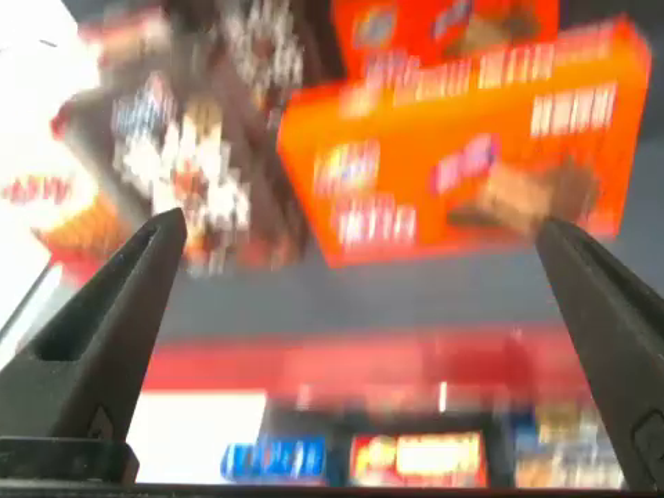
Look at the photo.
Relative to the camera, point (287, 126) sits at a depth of 9.9 in.
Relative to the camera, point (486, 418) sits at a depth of 23.6 in.
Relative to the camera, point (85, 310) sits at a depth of 3.4 in.
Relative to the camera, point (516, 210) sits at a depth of 10.0 in.
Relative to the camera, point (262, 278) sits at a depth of 12.4 in.
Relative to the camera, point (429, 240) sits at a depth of 11.1 in.
